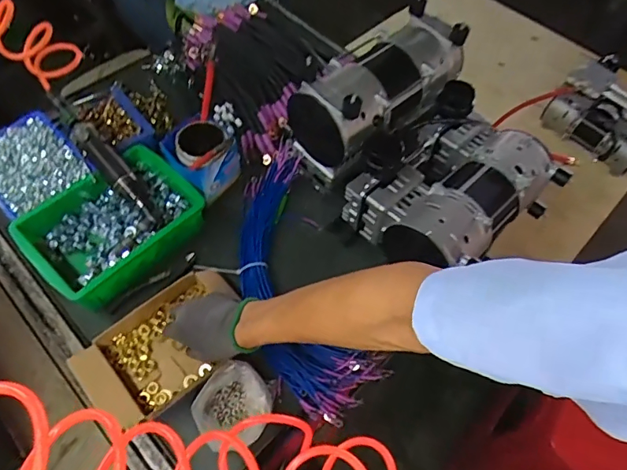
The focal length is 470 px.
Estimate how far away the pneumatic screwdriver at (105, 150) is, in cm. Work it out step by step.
Opposite edges: (46, 92), (162, 224)
Physical span across the view: about 28.2 cm
Span in the image = sqrt((162 - 46)^2 + (224 - 92)^2) = 176 px
Depth = focal length * physical span / span in the image = 470 * 28.2 / 176 = 75.3 cm
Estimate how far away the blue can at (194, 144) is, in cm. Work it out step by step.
Opposite edges: (174, 129), (229, 187)
Physical span across the view: about 13.6 cm
Span in the image = sqrt((229 - 174)^2 + (187 - 129)^2) = 80 px
Depth = focal length * physical span / span in the image = 470 * 13.6 / 80 = 79.9 cm
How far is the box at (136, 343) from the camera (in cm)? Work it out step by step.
Opposite edges: (88, 399), (235, 292)
Physical span across the view: about 25.7 cm
Span in the image = sqrt((235 - 88)^2 + (399 - 292)^2) = 182 px
Depth = focal length * physical span / span in the image = 470 * 25.7 / 182 = 66.4 cm
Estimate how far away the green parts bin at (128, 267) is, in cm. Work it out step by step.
Opposite edges: (41, 277), (181, 176)
Physical span across the view: about 28.2 cm
Span in the image = sqrt((181 - 41)^2 + (277 - 176)^2) = 173 px
Depth = focal length * physical span / span in the image = 470 * 28.2 / 173 = 76.6 cm
